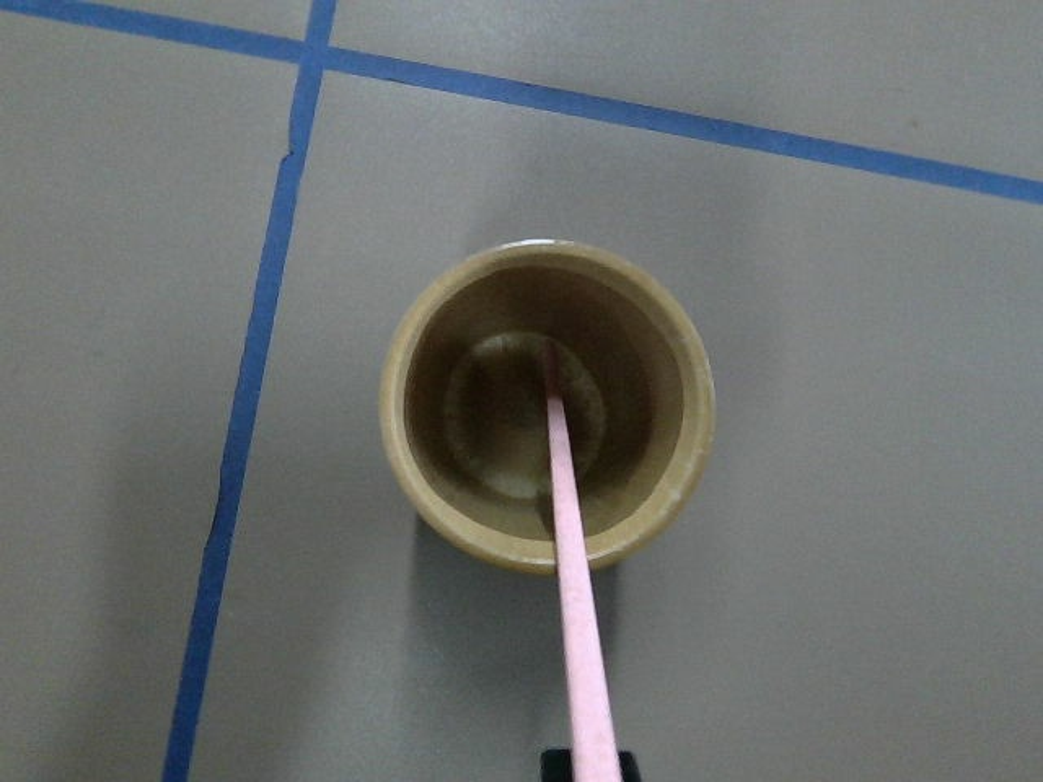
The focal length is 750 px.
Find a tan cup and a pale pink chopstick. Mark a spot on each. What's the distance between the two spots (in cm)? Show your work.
Tan cup: at (462, 390), depth ≈ 29.3 cm
Pale pink chopstick: at (580, 647), depth ≈ 15.2 cm
Difference in the image plane ≈ 6.3 cm
Depth difference = 29.3 - 15.2 = 14.1 cm
Distance = √(difference in the image plane² + depth difference²) = √(6.3² + 14.1²) = 15.4 cm
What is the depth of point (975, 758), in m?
0.32
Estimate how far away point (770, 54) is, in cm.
32.8
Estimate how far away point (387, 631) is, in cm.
30.7
